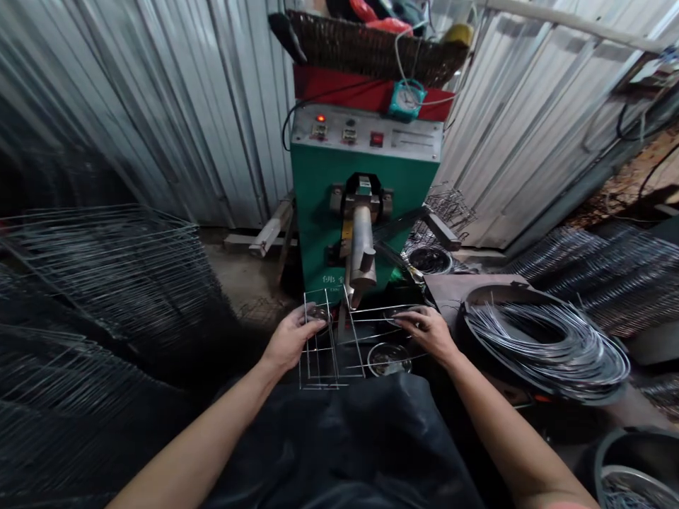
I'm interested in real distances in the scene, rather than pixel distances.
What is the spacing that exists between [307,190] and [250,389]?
54.4 centimetres

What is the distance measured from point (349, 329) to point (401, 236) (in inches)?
23.50

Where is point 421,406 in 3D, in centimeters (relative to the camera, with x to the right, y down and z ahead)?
(15.5, 38.3, 39.9)

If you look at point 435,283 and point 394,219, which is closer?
point 394,219

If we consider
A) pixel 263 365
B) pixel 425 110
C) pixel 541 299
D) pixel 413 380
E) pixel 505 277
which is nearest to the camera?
pixel 263 365

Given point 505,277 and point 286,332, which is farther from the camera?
point 505,277

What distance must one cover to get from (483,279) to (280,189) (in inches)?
45.24

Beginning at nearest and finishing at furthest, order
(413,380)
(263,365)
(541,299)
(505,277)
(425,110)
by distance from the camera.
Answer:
(263,365)
(413,380)
(425,110)
(541,299)
(505,277)

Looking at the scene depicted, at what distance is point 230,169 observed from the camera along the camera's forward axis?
120.1 centimetres

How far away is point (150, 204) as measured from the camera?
55.82 inches

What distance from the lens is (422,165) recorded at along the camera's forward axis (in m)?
0.531

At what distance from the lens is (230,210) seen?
1413 mm

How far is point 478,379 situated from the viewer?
0.959 ft

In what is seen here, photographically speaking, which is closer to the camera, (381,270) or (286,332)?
(286,332)

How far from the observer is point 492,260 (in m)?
1.629

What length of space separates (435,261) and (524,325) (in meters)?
0.588

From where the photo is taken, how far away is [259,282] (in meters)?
1.351

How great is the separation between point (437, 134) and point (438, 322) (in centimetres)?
57.1

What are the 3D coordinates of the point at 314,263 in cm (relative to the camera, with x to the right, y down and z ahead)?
(-9.0, 4.7, 85.1)

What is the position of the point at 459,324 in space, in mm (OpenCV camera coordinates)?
(366, 284, 637)

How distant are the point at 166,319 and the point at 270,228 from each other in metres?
0.410

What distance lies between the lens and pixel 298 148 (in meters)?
0.528

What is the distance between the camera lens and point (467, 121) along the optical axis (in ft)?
3.023
